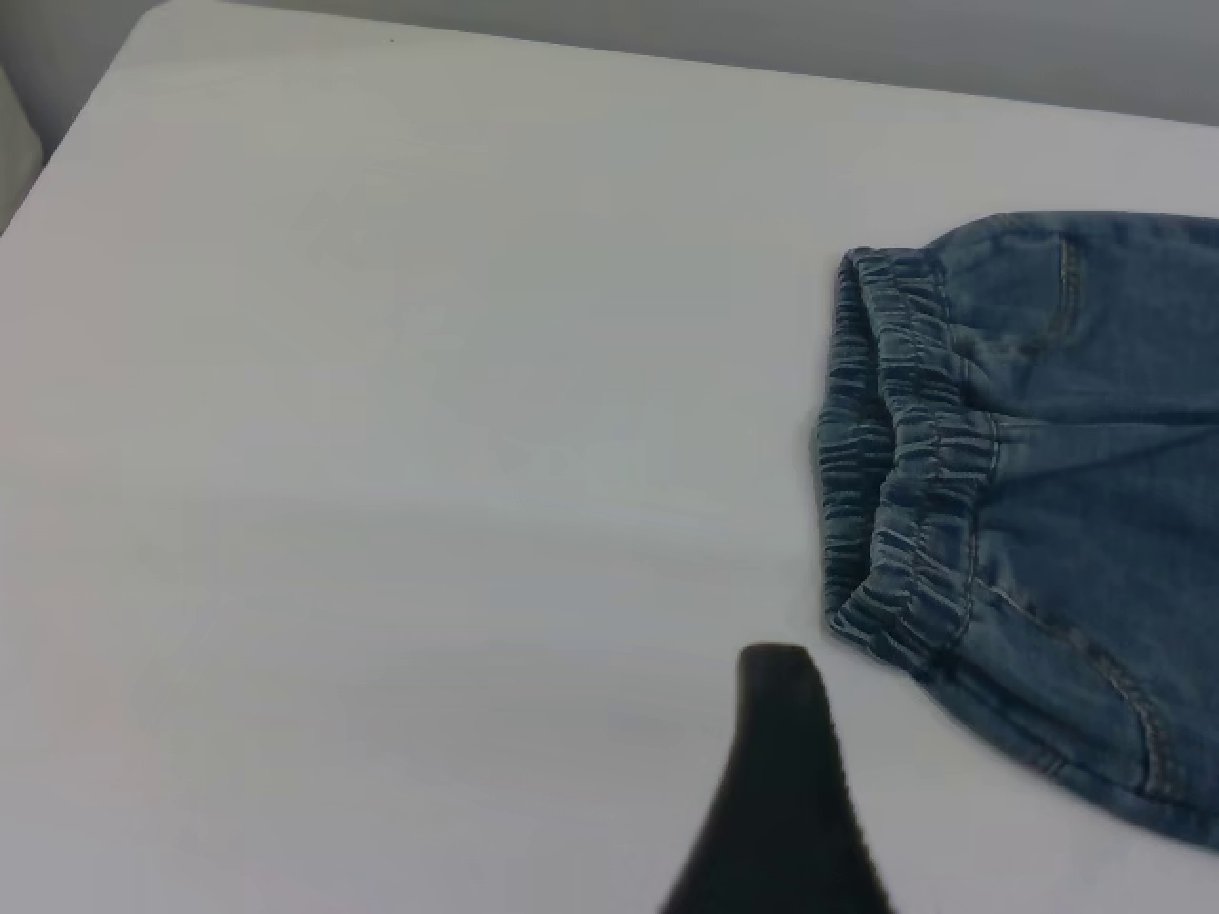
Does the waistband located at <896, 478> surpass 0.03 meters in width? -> yep
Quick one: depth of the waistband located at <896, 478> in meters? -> 0.538
